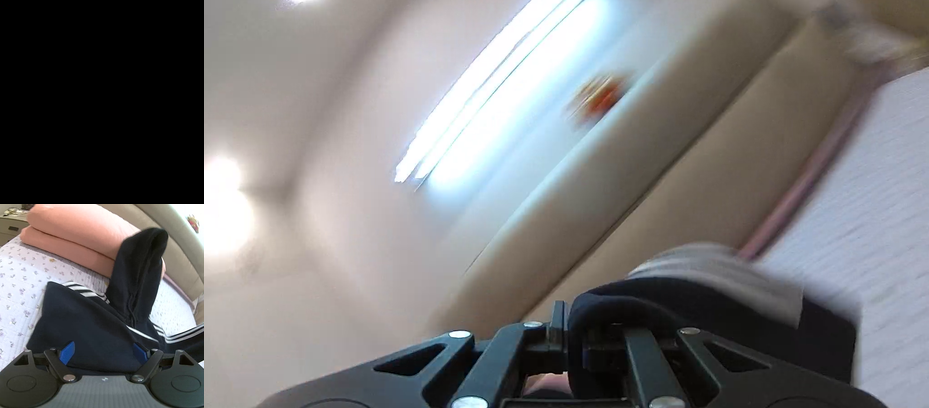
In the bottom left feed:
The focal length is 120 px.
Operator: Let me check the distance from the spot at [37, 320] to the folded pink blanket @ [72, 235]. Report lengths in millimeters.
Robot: 275 millimetres
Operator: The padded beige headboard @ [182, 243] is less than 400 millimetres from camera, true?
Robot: No
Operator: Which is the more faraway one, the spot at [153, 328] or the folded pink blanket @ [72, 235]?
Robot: The spot at [153, 328]
